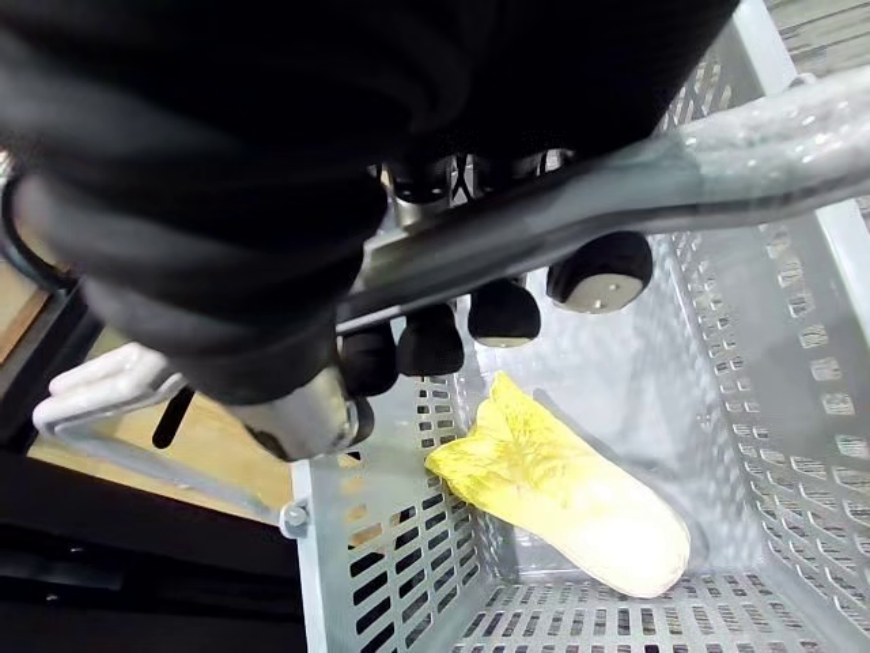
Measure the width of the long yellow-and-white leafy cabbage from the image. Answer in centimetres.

7.2 centimeters

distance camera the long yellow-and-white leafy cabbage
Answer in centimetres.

28.7 centimeters

